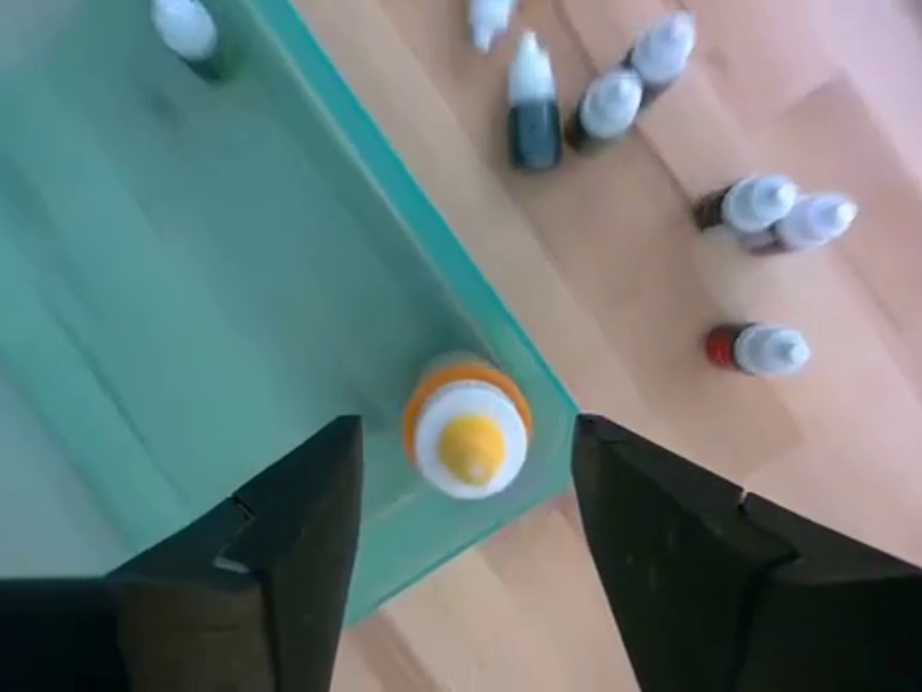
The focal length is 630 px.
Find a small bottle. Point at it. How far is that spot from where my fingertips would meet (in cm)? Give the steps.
Where the fingertips would meet: at (481, 449), depth ≈ 10.9 cm
Small bottle: at (606, 112), depth ≈ 20.3 cm
Forward = object depth − fingertip depth = 20.3 − 10.9 = 9.4 cm
Right of the fingertips ≈ 5.0 cm
Down from the fingertips ≈ -9.3 cm
Straight-line distance = √(forward² + right² + down²) = √(9.4² + 5.0² + (-9.3)²) = 14.1 cm
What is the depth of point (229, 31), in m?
0.24
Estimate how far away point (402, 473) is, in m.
0.25
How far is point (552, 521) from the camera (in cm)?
24.7
